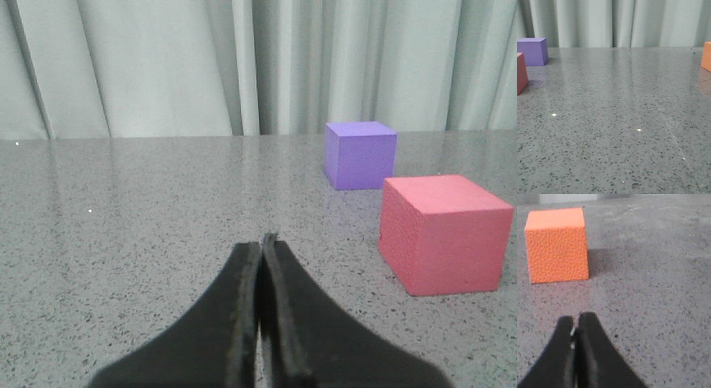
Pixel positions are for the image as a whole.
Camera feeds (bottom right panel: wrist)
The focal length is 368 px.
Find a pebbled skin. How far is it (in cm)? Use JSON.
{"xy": [557, 245], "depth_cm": 36.2}
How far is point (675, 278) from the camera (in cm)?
36.7
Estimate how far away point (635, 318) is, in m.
0.307
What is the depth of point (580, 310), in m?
0.324
